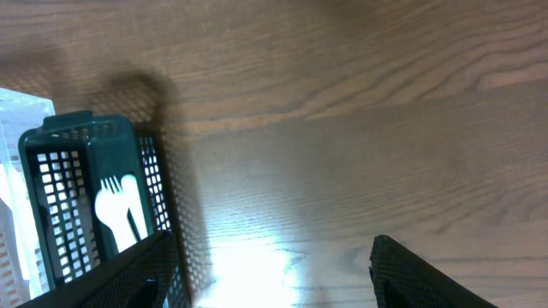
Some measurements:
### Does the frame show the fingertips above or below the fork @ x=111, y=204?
below

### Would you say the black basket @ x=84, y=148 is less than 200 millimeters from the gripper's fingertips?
no

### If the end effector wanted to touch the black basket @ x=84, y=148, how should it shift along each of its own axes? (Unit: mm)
left by 254 millimeters, down by 78 millimeters, forward by 267 millimeters

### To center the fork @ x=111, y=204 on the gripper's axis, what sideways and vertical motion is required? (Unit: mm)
left by 217 millimeters, down by 146 millimeters

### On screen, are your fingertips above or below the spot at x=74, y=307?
above

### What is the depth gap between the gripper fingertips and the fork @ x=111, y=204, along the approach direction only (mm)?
approx. 236 millimeters

